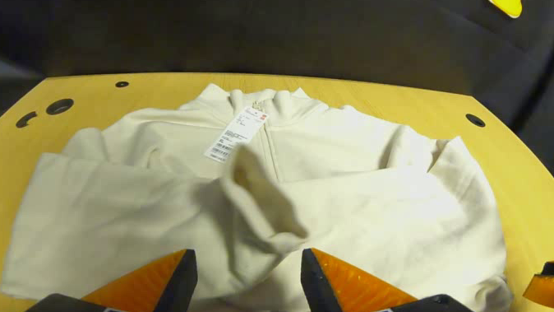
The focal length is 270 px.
[INFO] further back: the white zip-up garment at (351, 207) or the point at (304, 254): white zip-up garment at (351, 207)
[INFO] viewer distance to the point at (214, 265) (inches): 6.8
[INFO] depth to the point at (286, 122) (inches): 14.7
[INFO] the point at (177, 212) camera range (inches): 8.2
